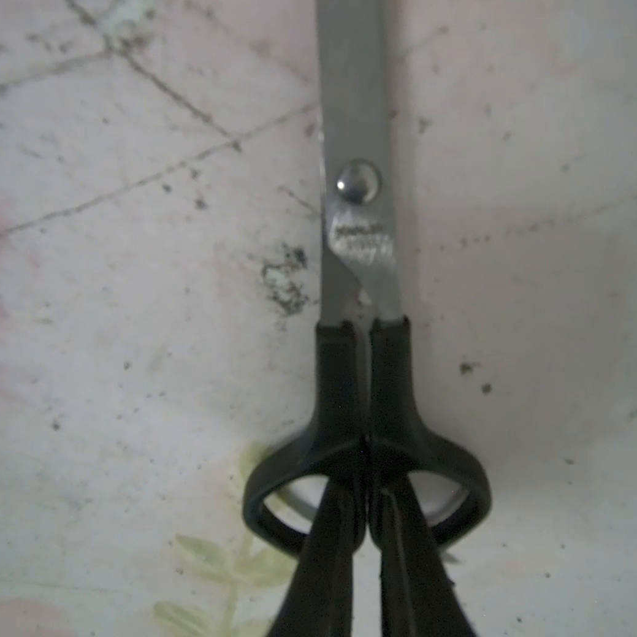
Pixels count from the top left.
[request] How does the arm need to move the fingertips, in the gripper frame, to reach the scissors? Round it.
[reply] Right 0.00 m / up 0.02 m / back 0.00 m
